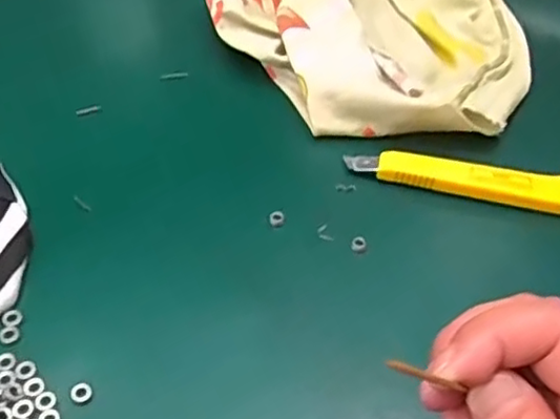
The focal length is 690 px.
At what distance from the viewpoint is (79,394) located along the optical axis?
269 millimetres

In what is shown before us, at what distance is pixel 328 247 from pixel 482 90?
14.2 centimetres

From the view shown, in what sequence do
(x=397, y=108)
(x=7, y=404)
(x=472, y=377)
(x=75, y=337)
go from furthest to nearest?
(x=397, y=108)
(x=75, y=337)
(x=7, y=404)
(x=472, y=377)

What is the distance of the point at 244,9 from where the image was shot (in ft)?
1.347

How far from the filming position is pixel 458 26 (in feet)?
1.427

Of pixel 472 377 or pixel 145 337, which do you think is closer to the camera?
pixel 472 377

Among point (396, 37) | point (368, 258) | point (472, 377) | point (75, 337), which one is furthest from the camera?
point (396, 37)

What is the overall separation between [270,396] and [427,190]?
137 mm

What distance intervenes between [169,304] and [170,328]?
14 mm

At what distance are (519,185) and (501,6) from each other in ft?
0.535

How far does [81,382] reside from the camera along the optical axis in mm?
271

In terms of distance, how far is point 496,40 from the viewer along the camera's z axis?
42.9cm

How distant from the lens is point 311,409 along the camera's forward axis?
0.897 feet

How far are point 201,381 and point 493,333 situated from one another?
127mm

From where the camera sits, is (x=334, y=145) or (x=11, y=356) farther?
(x=334, y=145)

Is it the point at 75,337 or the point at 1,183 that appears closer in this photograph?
the point at 75,337

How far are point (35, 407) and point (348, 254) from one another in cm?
15.0

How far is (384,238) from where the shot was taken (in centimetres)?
33.3

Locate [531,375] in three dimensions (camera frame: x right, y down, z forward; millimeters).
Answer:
(77, 51, 210)

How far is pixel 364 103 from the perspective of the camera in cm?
36.6

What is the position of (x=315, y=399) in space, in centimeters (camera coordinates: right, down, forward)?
(1.4, 7.6, 27.6)

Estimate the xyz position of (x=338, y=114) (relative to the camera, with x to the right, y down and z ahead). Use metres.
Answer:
(0.032, -0.051, 0.372)

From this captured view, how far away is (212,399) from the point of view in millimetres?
275
